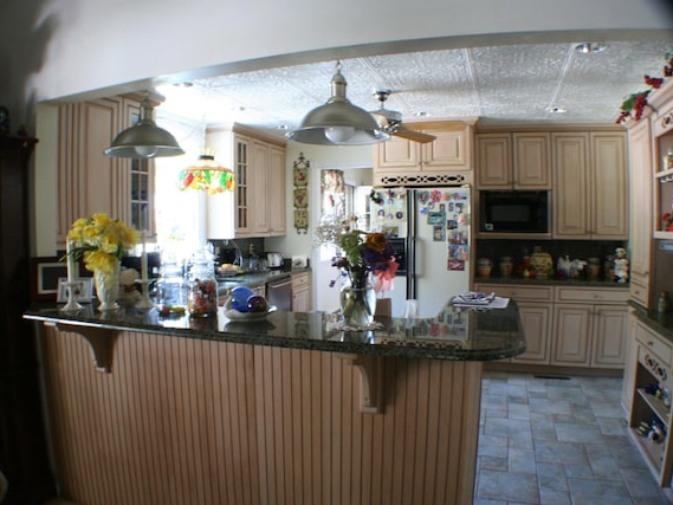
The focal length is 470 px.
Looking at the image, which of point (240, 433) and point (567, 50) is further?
point (567, 50)

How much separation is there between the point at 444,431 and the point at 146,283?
1.41 meters

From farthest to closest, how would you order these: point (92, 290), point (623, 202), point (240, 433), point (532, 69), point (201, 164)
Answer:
point (623, 202) > point (201, 164) > point (532, 69) > point (92, 290) > point (240, 433)

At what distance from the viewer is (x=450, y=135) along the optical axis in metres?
4.36

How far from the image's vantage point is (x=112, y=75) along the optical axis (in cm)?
210

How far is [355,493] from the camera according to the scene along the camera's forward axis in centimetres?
170

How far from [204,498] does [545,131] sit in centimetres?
415

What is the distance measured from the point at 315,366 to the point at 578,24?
148cm

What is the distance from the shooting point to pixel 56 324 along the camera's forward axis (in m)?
1.98

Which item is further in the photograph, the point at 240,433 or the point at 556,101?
the point at 556,101

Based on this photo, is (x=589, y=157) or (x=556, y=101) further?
(x=589, y=157)

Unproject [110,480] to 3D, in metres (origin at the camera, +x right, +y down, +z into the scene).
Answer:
(-1.05, 1.06, 2.15)

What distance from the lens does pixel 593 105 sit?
3765mm

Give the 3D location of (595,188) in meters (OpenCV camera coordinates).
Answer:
(2.40, -0.59, 4.36)

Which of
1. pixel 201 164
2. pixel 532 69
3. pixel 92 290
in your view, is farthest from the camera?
pixel 201 164

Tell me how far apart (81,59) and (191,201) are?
2.16 meters

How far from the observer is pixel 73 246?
6.83 feet

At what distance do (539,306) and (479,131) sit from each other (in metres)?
1.74

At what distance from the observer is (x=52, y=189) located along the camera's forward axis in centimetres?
237

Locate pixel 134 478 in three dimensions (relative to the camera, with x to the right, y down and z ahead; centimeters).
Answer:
(-91, 102, 207)

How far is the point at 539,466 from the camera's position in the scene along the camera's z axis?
2723mm

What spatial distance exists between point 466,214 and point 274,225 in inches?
81.9

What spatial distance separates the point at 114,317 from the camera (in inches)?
73.9
